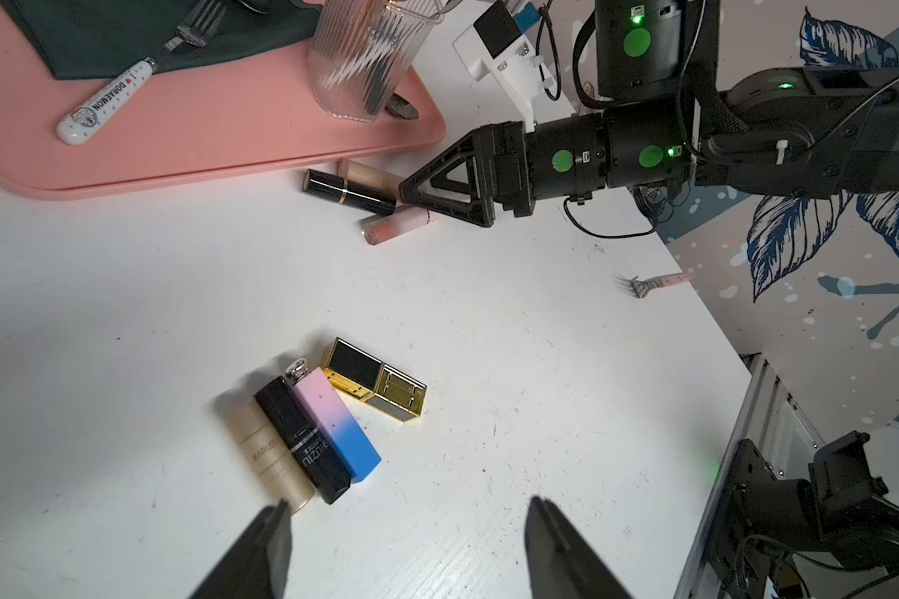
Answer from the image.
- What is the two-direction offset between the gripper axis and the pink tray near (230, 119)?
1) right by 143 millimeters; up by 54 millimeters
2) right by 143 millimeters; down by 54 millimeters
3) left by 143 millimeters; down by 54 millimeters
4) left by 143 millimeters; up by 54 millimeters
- 4
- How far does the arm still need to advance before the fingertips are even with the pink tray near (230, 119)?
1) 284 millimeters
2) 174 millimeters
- 1
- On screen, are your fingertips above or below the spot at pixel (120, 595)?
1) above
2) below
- 1
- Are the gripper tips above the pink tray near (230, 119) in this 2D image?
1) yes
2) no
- 2
